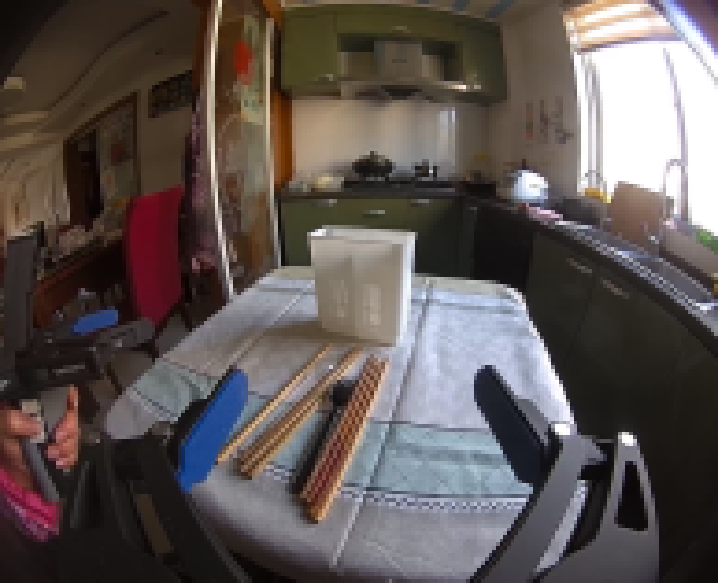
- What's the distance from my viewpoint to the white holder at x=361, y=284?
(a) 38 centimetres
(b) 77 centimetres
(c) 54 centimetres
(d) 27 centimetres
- a
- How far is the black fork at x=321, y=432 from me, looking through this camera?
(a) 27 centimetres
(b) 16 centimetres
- a
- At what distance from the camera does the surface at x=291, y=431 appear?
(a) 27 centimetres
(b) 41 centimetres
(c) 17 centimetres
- a
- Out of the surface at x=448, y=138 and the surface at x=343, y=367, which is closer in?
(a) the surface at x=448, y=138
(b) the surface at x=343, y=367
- b
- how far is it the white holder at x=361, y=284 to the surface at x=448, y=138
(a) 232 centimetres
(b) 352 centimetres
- a
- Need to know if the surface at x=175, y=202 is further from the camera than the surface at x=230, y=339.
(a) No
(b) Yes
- b
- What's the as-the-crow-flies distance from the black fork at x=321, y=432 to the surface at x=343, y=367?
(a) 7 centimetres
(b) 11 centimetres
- b
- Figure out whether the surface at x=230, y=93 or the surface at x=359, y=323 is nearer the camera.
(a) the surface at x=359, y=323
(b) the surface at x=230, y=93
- a
